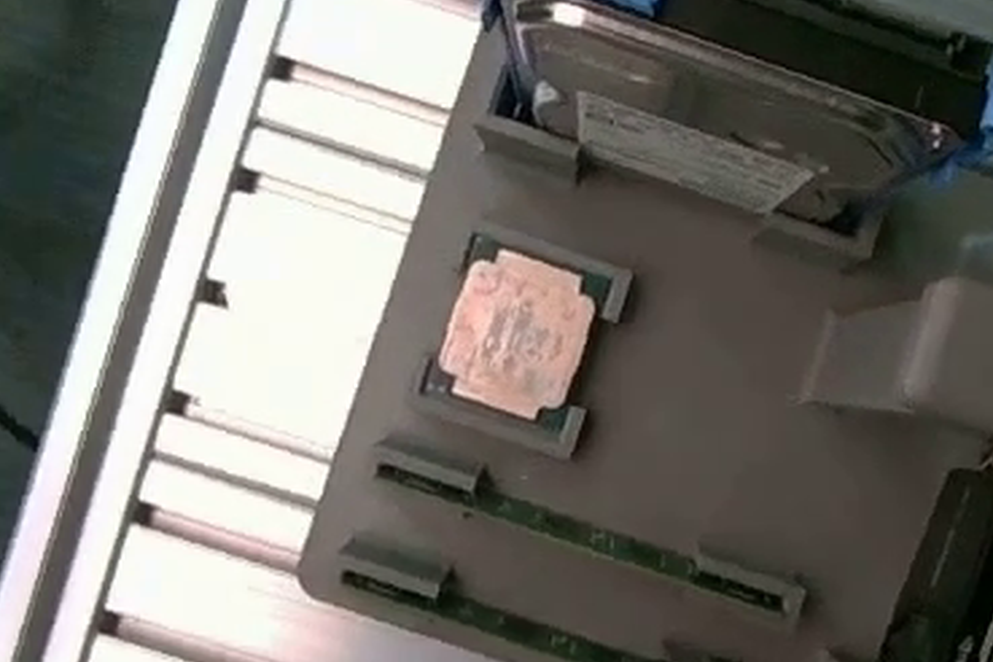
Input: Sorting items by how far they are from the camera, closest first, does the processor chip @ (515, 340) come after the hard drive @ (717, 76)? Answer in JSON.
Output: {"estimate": "yes"}
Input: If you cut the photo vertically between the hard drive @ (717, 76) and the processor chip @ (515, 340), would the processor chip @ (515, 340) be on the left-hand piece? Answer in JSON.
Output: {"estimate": "yes"}
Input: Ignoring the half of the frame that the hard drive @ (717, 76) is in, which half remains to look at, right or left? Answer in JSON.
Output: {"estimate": "left"}
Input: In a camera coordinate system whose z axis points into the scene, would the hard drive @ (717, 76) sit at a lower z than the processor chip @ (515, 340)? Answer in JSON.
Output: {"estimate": "yes"}
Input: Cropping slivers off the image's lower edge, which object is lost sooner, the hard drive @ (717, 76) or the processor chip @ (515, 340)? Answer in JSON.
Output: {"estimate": "the processor chip"}
